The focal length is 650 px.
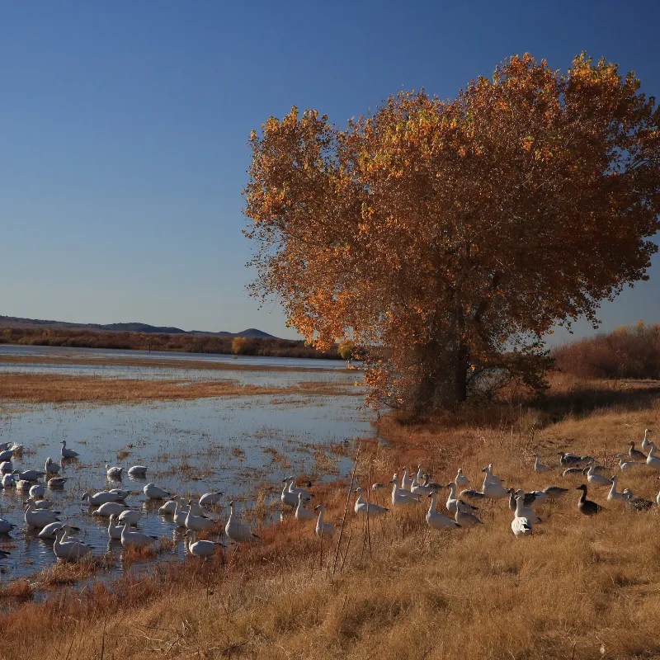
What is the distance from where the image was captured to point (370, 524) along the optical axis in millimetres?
12531

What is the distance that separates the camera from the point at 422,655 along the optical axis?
614 cm

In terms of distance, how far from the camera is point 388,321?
25188 millimetres

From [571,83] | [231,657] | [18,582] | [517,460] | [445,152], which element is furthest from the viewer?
[571,83]

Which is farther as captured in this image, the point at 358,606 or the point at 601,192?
the point at 601,192

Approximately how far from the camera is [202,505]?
1473 centimetres

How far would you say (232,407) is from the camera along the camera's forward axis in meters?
36.5

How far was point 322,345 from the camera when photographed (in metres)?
27.5

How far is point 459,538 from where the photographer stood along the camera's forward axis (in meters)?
10.7

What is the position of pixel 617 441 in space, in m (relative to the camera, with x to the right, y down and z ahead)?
(8.34, 3.24, 18.84)

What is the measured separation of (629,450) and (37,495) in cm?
1467

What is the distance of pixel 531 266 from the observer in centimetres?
2428

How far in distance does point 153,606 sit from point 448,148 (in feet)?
60.5

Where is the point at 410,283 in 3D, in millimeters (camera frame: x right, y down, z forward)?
(3023, -1752, 24422)

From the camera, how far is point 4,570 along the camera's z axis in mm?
10641

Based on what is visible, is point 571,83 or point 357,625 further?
point 571,83

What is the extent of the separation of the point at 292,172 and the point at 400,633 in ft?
75.5

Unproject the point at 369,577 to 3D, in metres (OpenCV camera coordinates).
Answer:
(0.51, 3.20, 8.38)

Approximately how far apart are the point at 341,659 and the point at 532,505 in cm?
704

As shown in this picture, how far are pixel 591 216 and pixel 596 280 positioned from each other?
2.84 meters

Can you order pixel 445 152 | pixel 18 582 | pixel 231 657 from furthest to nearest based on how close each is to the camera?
pixel 445 152 → pixel 18 582 → pixel 231 657

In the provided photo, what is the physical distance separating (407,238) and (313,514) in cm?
1281

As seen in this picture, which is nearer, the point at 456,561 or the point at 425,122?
the point at 456,561
